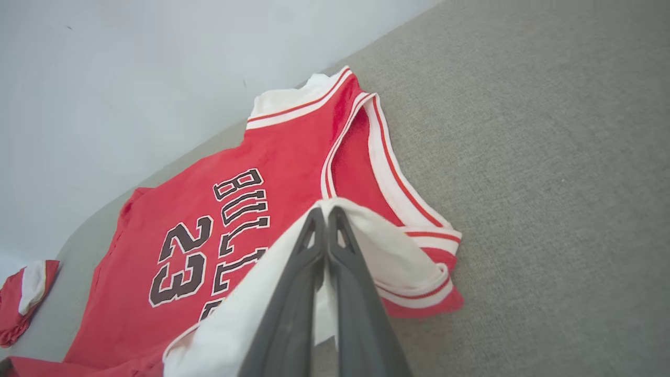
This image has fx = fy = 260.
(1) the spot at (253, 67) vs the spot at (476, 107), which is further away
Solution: the spot at (253, 67)
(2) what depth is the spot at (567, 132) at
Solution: 6.8 inches
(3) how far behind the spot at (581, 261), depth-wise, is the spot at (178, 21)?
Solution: 11.9 inches
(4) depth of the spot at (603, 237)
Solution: 5.4 inches
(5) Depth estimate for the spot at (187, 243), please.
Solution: 11.0 inches
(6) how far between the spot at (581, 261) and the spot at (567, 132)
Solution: 3.6 inches
